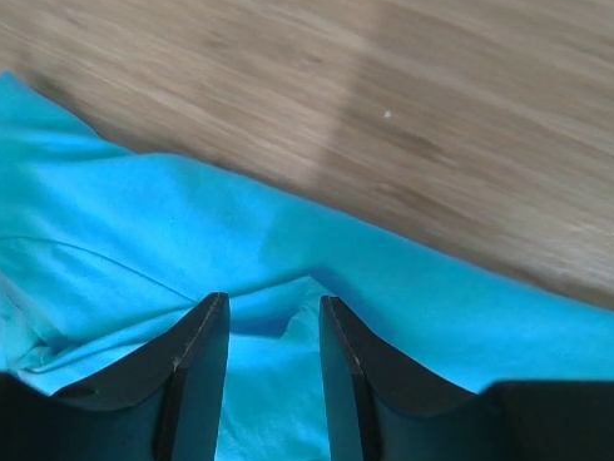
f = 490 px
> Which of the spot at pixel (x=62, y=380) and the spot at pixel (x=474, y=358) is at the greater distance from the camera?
The spot at pixel (x=62, y=380), it's more distant.
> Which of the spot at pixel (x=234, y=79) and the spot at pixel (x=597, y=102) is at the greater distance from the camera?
The spot at pixel (x=234, y=79), it's more distant.
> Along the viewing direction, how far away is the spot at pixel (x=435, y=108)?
I'd estimate 16.1 centimeters.
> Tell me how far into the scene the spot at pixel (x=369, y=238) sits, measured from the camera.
I'd estimate 16.5 centimeters.
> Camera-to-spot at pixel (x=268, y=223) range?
Maybe 17.2 centimeters.
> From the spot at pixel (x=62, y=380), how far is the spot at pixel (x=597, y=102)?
Straight line: 21.9 centimeters.
